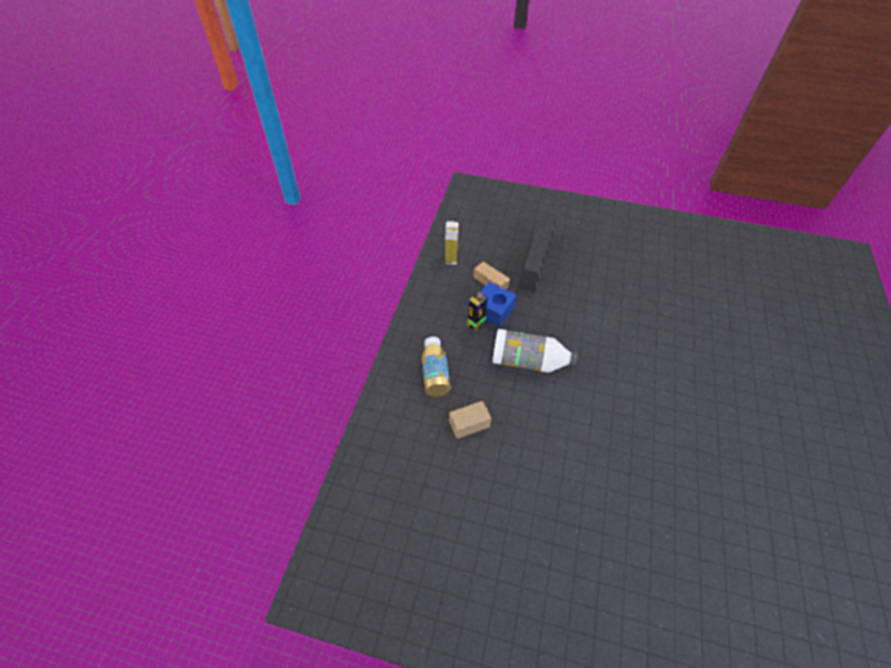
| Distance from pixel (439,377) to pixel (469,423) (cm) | 11 |
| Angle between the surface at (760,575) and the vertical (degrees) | 90 |
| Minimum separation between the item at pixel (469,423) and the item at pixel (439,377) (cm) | 5 |
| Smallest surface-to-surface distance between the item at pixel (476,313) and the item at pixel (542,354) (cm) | 5 |
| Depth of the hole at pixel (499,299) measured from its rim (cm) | 2 |
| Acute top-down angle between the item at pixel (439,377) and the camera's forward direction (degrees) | 7 |
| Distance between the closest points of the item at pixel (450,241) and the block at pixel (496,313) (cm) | 11 |
